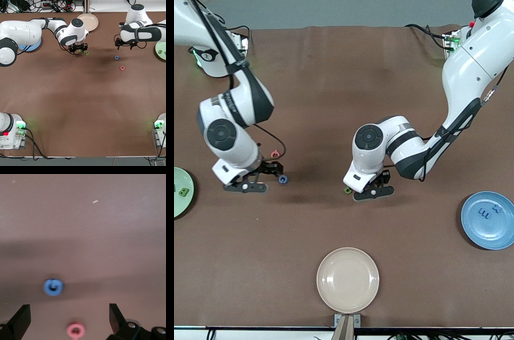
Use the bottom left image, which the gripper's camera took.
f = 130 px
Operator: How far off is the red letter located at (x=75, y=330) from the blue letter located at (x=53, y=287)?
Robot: About 10.4 centimetres.
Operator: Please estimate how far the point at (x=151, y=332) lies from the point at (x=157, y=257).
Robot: About 17.4 centimetres.
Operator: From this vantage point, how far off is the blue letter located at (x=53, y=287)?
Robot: About 23.6 centimetres.
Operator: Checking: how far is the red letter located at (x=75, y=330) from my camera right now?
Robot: About 26.3 centimetres.
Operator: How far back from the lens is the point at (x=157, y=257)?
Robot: About 24.4 centimetres.
